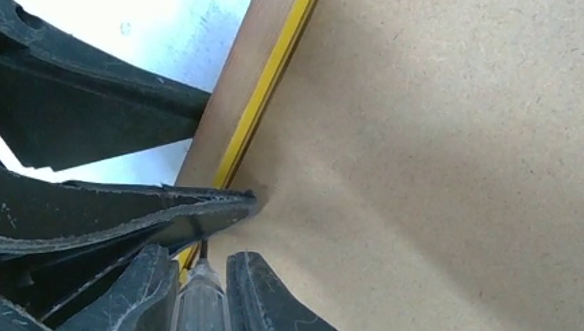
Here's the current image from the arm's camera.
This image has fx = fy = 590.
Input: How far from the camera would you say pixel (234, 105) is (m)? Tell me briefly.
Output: The distance between the lens and pixel (234, 105) is 0.193 m.
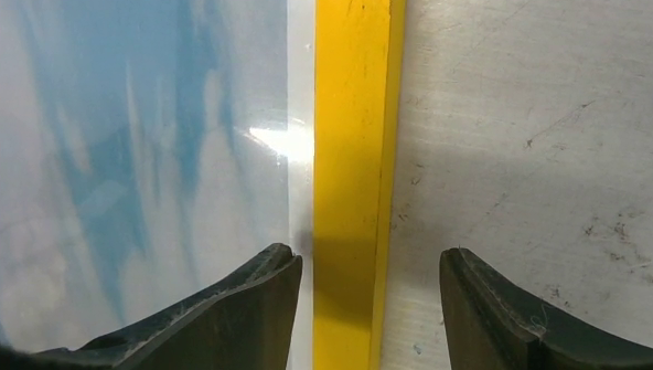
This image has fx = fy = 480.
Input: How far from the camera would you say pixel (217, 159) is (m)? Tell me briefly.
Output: The distance between the lens and pixel (217, 159) is 0.167 m.
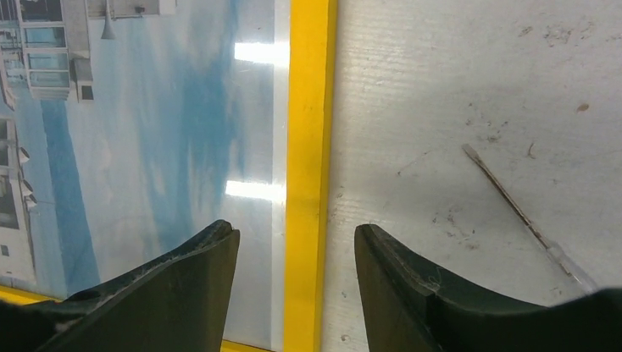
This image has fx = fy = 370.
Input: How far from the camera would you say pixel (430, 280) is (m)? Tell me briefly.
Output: The distance between the lens and pixel (430, 280) is 0.084 m.
